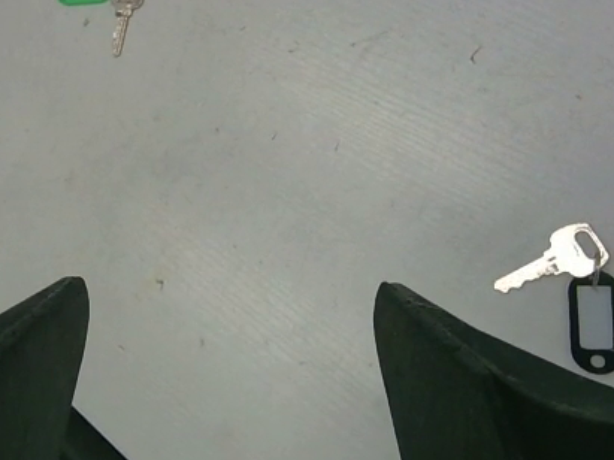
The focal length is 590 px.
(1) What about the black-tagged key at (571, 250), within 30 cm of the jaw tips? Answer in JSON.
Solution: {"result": true}
